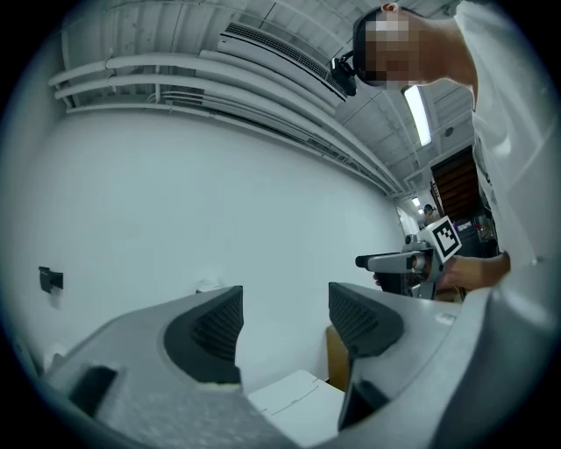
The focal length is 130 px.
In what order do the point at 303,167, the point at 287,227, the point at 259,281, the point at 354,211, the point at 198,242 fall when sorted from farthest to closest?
the point at 354,211
the point at 303,167
the point at 287,227
the point at 259,281
the point at 198,242

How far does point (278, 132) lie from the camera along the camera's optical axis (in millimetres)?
1323

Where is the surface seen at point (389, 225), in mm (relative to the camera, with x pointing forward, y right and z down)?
(2454, 2385, 51)

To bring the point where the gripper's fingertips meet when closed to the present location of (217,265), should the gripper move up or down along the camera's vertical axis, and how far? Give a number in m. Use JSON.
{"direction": "down", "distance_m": 0.196}

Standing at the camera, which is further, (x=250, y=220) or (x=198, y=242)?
(x=250, y=220)

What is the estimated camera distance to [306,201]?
129.1cm

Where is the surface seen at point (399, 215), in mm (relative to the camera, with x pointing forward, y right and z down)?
(3144, 3462, -243)

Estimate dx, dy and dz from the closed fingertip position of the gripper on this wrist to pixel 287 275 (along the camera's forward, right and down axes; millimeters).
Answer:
(818, 31, 330)

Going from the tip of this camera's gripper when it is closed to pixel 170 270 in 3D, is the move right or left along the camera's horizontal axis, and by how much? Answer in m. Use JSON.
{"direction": "left", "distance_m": 0.620}

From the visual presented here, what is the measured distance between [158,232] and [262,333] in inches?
34.93

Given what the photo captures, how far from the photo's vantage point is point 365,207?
6.517ft

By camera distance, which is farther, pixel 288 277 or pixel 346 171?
pixel 346 171

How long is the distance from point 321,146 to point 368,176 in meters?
1.249

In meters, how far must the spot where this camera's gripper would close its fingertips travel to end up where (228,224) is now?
0.815

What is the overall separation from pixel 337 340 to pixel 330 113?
84.66 inches

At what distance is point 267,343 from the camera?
2.257 ft

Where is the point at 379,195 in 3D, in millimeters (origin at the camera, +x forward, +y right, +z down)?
(2656, 2277, -666)

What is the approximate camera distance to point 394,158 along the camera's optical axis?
2014 millimetres

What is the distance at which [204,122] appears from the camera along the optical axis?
0.987 meters

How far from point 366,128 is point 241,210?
2182 mm

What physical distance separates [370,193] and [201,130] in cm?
289.6

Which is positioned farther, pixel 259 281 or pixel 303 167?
pixel 303 167

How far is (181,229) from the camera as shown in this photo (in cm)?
68.1

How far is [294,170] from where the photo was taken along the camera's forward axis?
1.366m

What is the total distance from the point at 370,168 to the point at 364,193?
1.514 feet

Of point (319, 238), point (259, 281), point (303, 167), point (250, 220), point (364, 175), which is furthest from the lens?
point (364, 175)

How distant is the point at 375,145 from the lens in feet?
5.976
